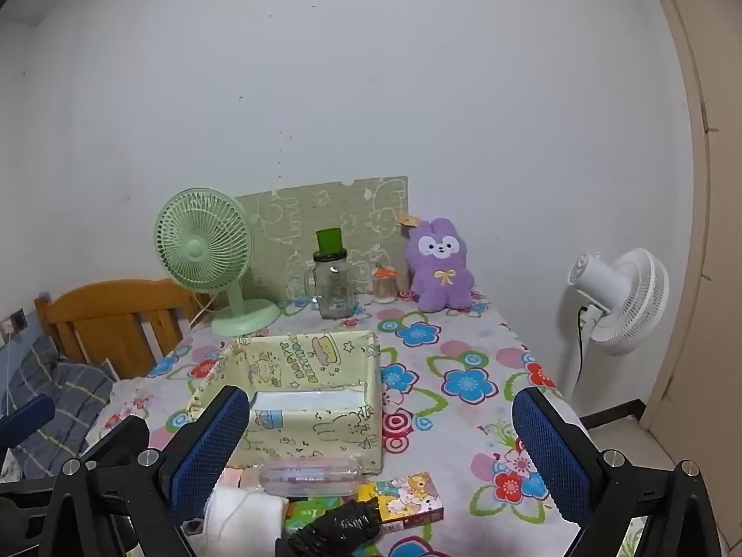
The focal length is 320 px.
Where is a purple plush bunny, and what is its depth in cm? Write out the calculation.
Pixel: (435, 251)
Opposite edges: (413, 271), (465, 260)
Size in the image = √((465 - 413)² + (271 - 260)²) = 53 px
True size ≈ 11.9 cm
Depth = focal length × true size / size in the image = 320 × 11.9 / 53 = 71.8 cm
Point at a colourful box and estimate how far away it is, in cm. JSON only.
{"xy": [409, 503], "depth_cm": 23.9}
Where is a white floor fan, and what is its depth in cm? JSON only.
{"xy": [628, 292], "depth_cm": 60.5}
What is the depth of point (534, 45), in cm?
56.8
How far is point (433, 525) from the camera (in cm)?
23.6
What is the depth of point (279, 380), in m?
0.42
